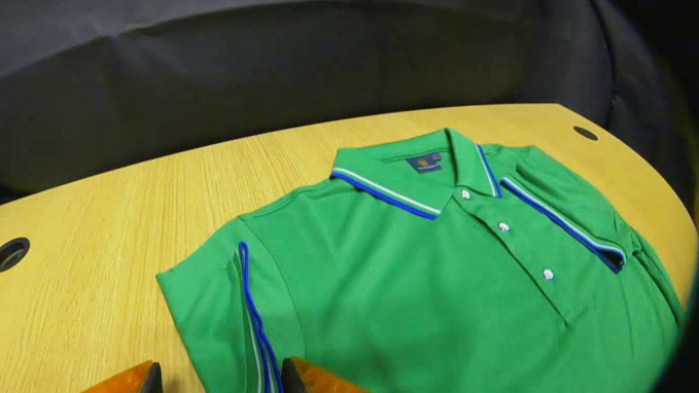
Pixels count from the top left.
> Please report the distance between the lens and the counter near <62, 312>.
The picture puts the counter near <62, 312> at a depth of 0.134 m.
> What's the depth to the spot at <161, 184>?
In this image, the depth of the spot at <161, 184> is roughly 0.284 m.
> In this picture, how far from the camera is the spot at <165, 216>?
The camera is separated from the spot at <165, 216> by 0.235 m.
